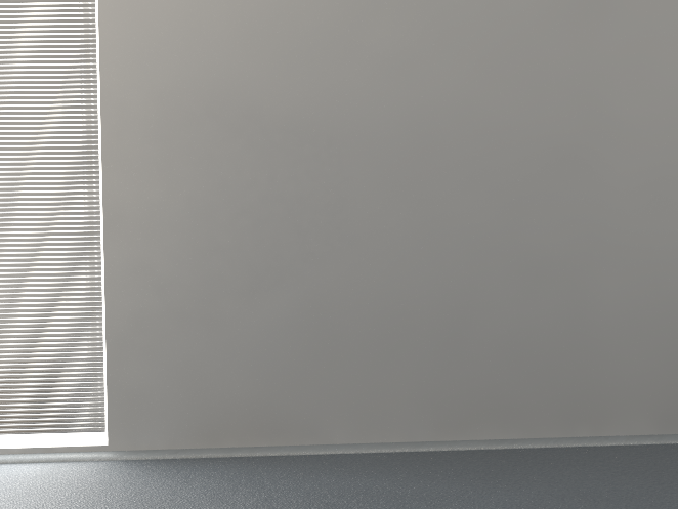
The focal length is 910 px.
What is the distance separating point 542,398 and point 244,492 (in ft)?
4.16

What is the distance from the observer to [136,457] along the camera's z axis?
3.53 metres

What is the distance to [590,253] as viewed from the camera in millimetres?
3609

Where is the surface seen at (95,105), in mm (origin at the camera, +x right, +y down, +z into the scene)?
(-961, -587, 3566)

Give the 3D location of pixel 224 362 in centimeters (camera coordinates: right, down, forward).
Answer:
(-45, 42, 356)

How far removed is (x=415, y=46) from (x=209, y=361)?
147 cm

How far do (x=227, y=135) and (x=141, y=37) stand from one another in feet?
1.66

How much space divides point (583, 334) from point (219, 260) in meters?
1.47

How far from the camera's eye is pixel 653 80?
141 inches

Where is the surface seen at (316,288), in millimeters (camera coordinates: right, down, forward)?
(-87, 132, 3565)

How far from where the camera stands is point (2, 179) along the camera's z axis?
3.56 meters

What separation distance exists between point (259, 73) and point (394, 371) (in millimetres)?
1282

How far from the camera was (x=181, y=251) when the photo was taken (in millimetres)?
3535

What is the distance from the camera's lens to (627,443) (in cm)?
362

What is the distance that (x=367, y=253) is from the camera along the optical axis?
357 centimetres

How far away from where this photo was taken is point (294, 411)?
11.7 ft

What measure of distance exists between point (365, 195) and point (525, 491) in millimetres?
1253

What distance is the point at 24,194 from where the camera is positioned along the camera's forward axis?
357 cm
